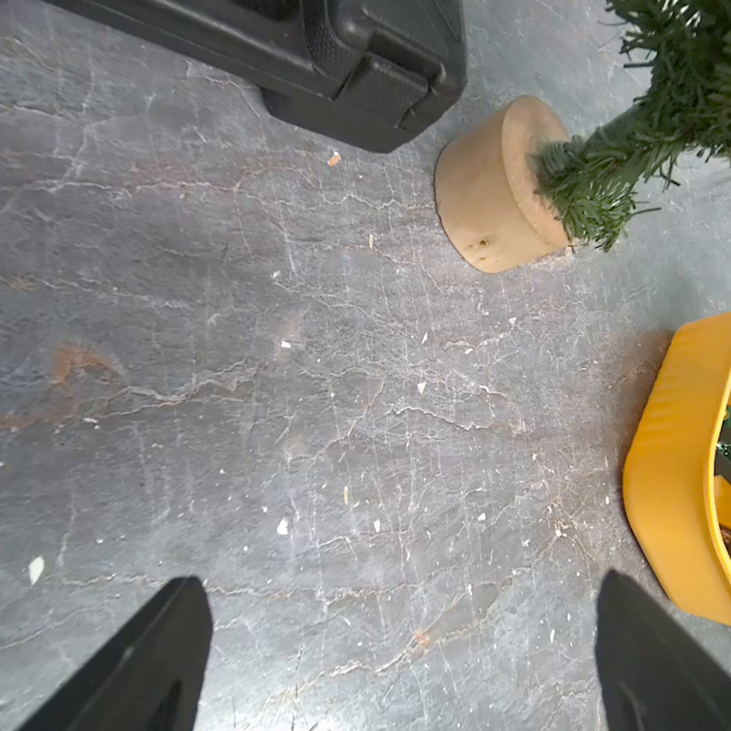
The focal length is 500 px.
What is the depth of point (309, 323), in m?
0.218
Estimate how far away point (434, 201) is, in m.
0.282
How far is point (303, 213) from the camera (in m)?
0.225
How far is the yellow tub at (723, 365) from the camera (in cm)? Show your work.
Real size ≈ 23.2 cm
Edge pixels: (704, 617), (721, 314)
Size in pixels = √((721 − 704)² + (617 − 314)²) = 303 px
Depth = focal length × real size ÷ size in pixels = 500 × 23.2 ÷ 303 = 38.3 cm
